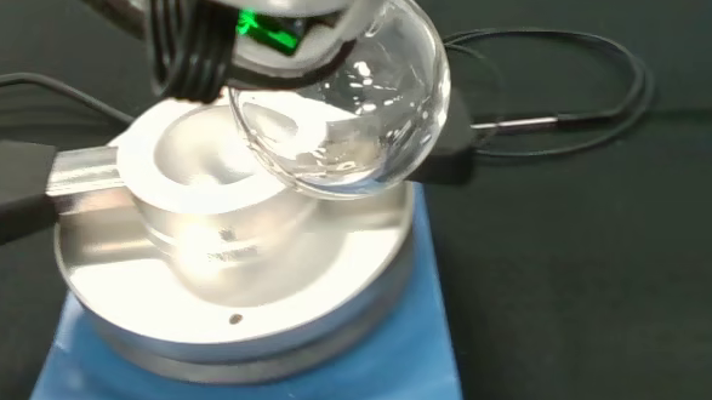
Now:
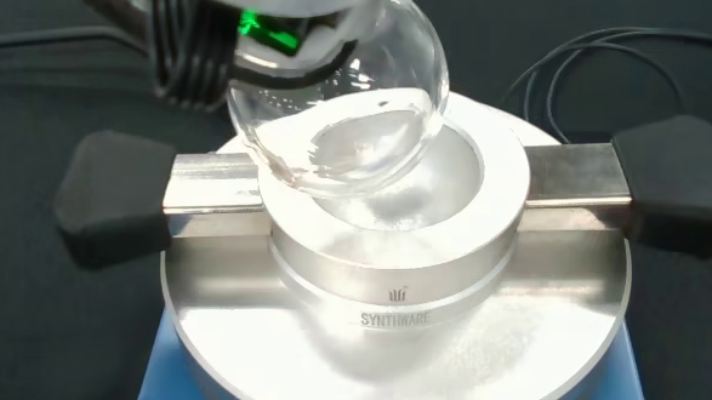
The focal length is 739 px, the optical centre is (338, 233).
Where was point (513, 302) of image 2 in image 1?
[324, 234]
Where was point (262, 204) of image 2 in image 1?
[122, 181]
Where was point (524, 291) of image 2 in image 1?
[332, 226]
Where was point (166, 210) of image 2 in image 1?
[49, 192]
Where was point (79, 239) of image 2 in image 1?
out of view
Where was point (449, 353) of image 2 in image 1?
[274, 275]
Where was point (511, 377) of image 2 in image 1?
[319, 285]
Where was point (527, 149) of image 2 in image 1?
[326, 120]
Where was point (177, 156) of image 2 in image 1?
[58, 153]
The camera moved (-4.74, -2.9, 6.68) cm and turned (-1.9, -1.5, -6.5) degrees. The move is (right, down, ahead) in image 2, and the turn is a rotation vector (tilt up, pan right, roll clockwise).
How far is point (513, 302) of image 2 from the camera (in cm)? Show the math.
Match in image 1: (324, 234)
Lens distortion: small
With the camera's turn undone = (324, 234) rotated by (1.9, 1.5, 6.5) degrees = (345, 209)
Shift in x = 345 - 513 = -168 px
Pixels from centre = 345 - 338 = 7 px
Depth = (focal length * move right - pixels from centre * move ahead) / shift = (739 * (-4.74) - 7 * 6.68) / (-168) = (-3502.86 - 46.76) / (-168) = -3549.62 / (-168) = 21.1 cm
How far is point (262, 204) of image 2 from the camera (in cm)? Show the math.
Match in image 1: (122, 181)
Lens distortion: small
With the camera's turn undone = (122, 181) rotated by (1.9, 1.5, 6.5) degrees = (151, 134)
Shift in x = 151 - 262 = -111 px
Pixels from centre = 151 - 338 = -187 px
Depth = (focal length * move right - pixels from centre * move ahead) / shift = (739 * (-4.74) - (-187) * 6.68) / (-111) = (-3502.86 - (-1249.16)) / (-111) = -2253.7 / (-111) = 20.3 cm
